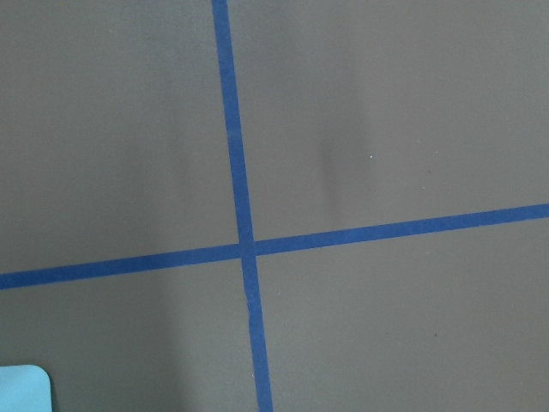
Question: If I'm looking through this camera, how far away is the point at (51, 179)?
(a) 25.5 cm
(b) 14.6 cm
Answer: (a)

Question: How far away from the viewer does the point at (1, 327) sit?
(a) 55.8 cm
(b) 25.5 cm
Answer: (b)

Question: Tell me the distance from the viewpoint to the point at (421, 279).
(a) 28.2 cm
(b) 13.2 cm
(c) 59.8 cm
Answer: (a)

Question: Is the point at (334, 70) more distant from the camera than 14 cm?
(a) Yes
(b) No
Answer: (a)

